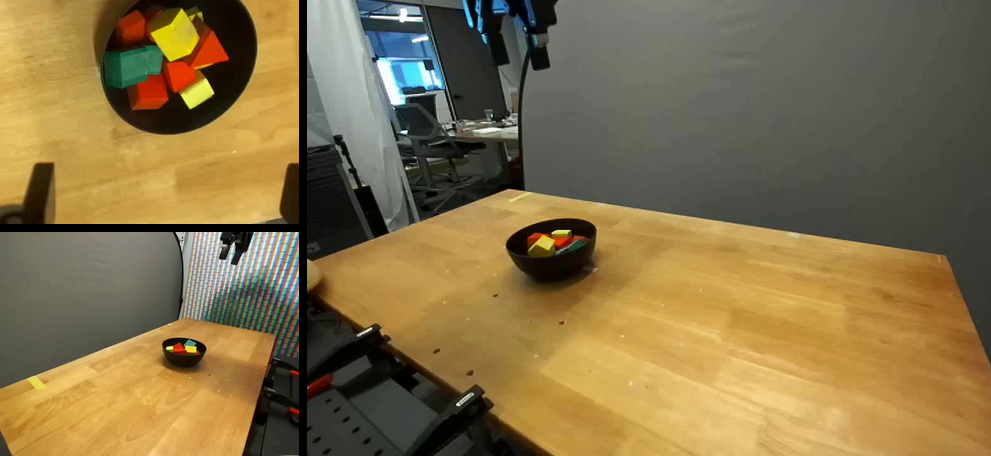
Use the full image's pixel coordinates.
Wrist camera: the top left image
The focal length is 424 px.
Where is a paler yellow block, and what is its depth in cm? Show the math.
Pixel: (196, 91)
Opposite edges: (182, 97), (207, 81)
Apparent span = sqrt((207 - 182)^2 + (97 - 81)^2) = 30 px
Physical span: about 3.3 cm
Distance = focal length * physical span / apparent span = 424 * 3.3 / 30 = 46.6 cm
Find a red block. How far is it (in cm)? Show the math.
Pixel: (149, 93)
Opposite edges: (129, 97), (167, 89)
Apparent span = sqrt((167 - 129)^2 + (97 - 89)^2) = 39 px
Physical span: about 4.5 cm
Distance = focal length * physical span / apparent span = 424 * 4.5 / 39 = 48.9 cm
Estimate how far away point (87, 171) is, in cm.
58.4
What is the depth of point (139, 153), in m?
0.58
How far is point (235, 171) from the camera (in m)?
0.62
